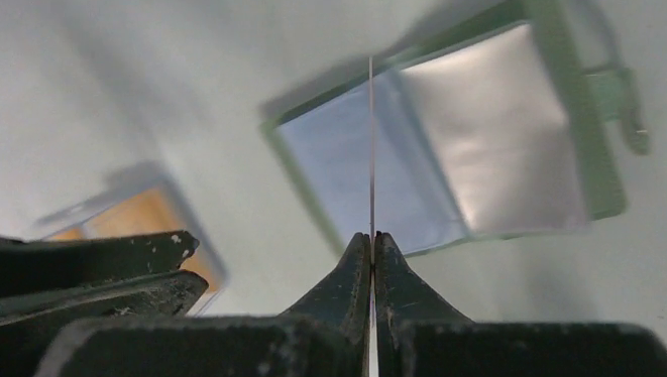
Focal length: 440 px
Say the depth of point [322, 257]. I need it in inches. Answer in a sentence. Looking through the camera, point [322, 257] is about 11.0 in away.
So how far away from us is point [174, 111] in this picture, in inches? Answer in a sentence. Measured from the camera, point [174, 111] is 10.8 in away.
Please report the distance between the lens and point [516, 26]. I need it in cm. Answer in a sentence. The camera is separated from point [516, 26] by 16.4 cm.
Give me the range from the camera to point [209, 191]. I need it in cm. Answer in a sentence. Along the camera's viewing axis, point [209, 191] is 29.5 cm out.
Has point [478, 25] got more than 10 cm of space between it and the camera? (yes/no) yes
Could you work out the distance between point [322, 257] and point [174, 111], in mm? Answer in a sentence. Between point [322, 257] and point [174, 111], the distance is 128 mm.
